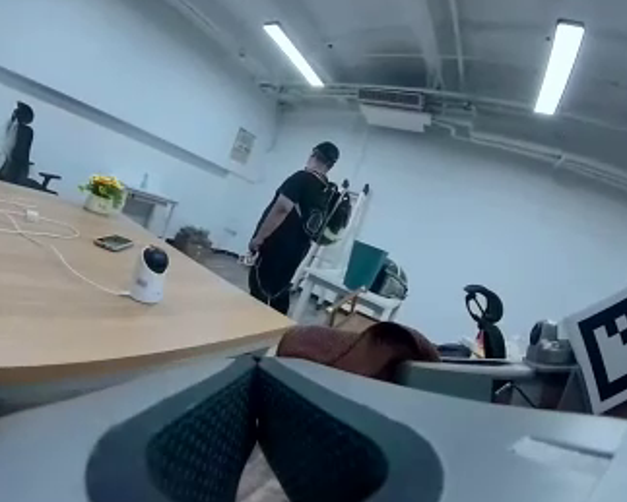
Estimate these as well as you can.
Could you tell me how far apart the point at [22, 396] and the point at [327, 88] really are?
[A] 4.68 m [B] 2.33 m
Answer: A
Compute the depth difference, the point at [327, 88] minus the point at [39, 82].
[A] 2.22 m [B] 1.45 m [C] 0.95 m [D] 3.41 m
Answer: A
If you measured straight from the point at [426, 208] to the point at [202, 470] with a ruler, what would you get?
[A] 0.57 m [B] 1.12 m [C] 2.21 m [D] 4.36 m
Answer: D
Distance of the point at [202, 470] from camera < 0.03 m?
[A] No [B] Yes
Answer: A
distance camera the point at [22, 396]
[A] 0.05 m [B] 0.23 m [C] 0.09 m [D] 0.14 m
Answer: B
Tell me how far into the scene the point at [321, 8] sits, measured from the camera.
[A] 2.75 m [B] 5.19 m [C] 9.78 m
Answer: A
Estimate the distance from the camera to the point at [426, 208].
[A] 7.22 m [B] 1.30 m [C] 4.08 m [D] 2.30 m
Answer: C
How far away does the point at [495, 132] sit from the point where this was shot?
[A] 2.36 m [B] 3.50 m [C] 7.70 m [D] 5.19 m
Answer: B
